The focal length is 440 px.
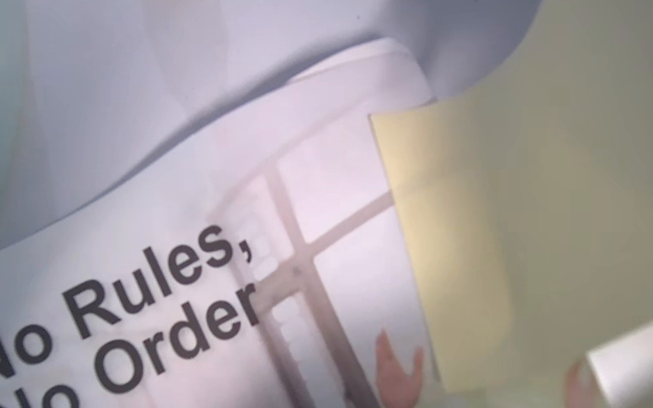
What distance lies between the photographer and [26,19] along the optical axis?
0.345 ft

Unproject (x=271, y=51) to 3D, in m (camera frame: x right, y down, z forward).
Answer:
(-0.013, -0.031, 0.106)

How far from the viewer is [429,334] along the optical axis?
0.305ft

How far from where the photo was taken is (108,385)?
8.7cm

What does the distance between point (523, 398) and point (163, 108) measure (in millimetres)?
99

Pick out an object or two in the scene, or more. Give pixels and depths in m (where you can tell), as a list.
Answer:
- open book (188, 295): 0.092 m
- yellow sticky note (588, 216)

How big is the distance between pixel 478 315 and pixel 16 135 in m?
0.111

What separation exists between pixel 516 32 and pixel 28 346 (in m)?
0.126

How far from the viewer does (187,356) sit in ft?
0.292

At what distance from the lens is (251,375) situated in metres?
0.089

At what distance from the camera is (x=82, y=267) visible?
93 mm

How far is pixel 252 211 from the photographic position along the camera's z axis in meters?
0.098

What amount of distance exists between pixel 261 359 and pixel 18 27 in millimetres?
92

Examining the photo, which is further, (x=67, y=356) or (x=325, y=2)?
(x=325, y=2)

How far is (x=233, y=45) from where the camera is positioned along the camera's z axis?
106 mm

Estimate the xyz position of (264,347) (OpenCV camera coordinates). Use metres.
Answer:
(-0.014, 0.029, 0.090)
